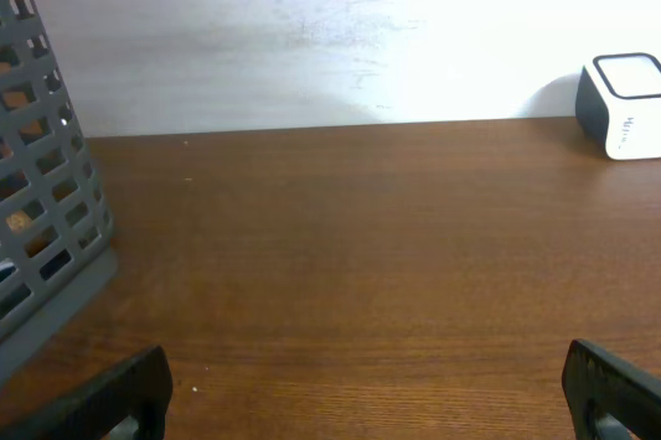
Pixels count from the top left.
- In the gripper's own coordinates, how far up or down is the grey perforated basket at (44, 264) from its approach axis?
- down by 0.078 m
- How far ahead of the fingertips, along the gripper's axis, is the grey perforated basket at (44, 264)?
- about 0.169 m
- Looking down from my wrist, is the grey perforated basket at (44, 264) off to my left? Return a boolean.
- true
